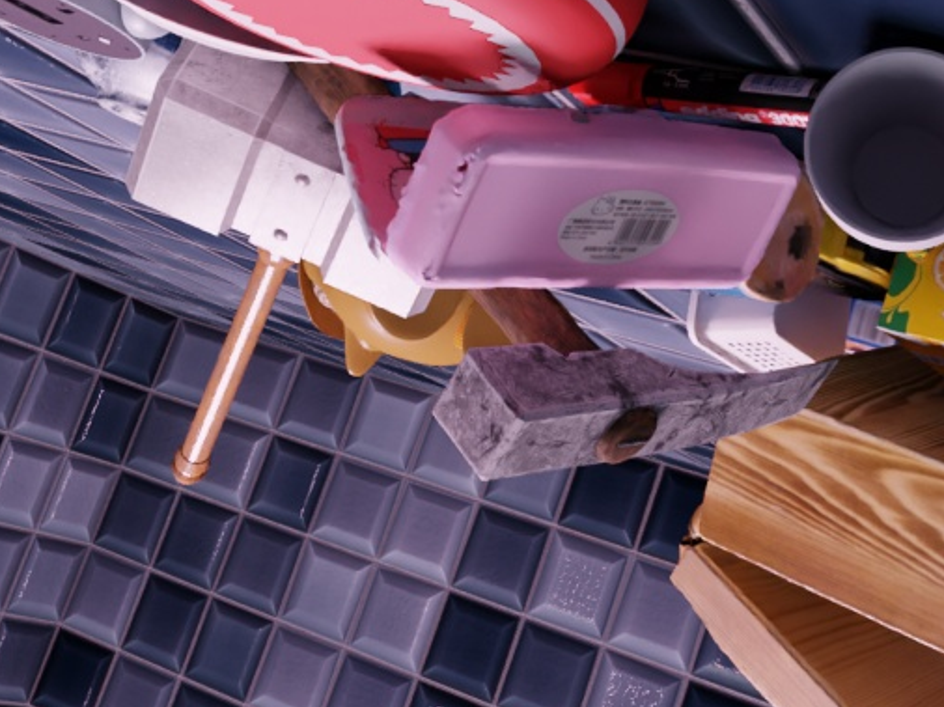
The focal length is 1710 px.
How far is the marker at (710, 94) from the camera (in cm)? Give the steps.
Edges: (574, 84), (810, 109)
Actual size parallel to the image plane ≈ 10.2 cm
Size in pixels = √((810 - 574)² + (109 - 84)²) = 237 px
Depth = focal length · actual size / size in pixels = 1710 · 10.2 / 237 = 73.6 cm
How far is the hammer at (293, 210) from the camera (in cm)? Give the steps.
Edges: (192, 39), (192, 485)
Actual size parallel to the image plane ≈ 24.5 cm
Size in pixels = 485 - 39 = 446 px
Depth = focal length · actual size / size in pixels = 1710 · 24.5 / 446 = 93.9 cm
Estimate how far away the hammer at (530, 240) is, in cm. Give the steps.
Edges: (359, 223), (823, 223)
Actual size parallel to the image plane ≈ 21.6 cm
Size in pixels = 823 - 359 = 464 px
Depth = focal length · actual size / size in pixels = 1710 · 21.6 / 464 = 79.6 cm
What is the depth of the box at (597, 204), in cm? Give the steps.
Edges: (342, 163), (796, 190)
Actual size parallel to the image plane ≈ 19.4 cm
Size in pixels = √((796 - 342)² + (190 - 163)²) = 455 px
Depth = focal length · actual size / size in pixels = 1710 · 19.4 / 455 = 72.9 cm
